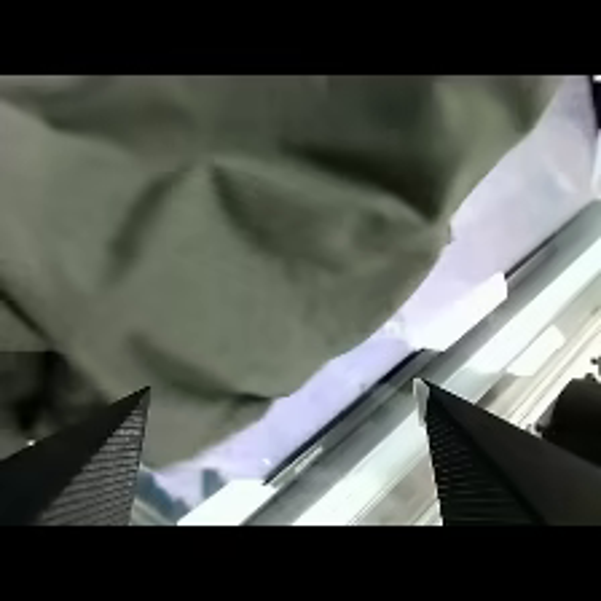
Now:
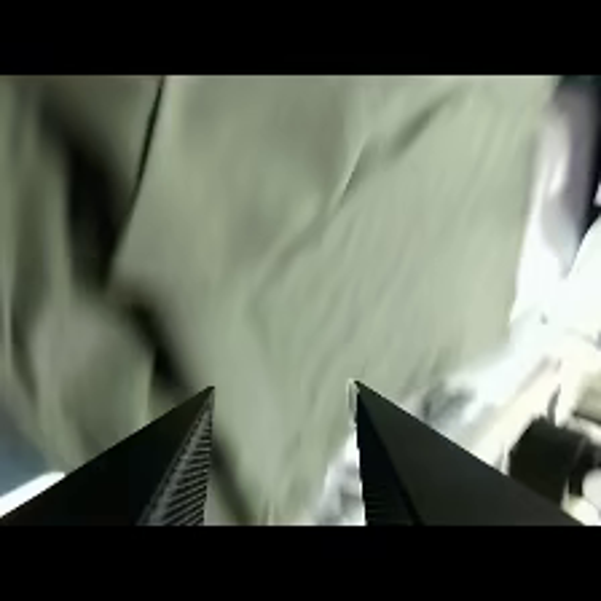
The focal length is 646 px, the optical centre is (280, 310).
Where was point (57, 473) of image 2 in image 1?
out of view
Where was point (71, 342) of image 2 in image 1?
out of view
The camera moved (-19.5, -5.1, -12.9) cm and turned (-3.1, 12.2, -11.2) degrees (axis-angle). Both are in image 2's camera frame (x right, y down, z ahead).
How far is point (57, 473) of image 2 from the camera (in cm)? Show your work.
Same point in image 1: out of view, so can't triangulate
Depth by eye: about 27.3 cm
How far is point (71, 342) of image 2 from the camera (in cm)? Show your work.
Same point in image 1: out of view, so can't triangulate
Depth by eye: about 26.0 cm
